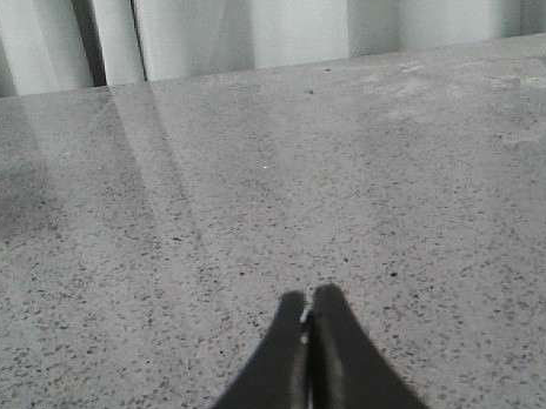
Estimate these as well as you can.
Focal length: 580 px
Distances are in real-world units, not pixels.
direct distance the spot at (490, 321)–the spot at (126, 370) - 15 centimeters
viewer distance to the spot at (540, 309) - 24 centimeters
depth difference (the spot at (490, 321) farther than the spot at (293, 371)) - 15 centimeters
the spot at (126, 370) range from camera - 24 centimeters
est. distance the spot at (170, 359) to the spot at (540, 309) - 15 centimeters
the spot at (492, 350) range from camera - 22 centimeters
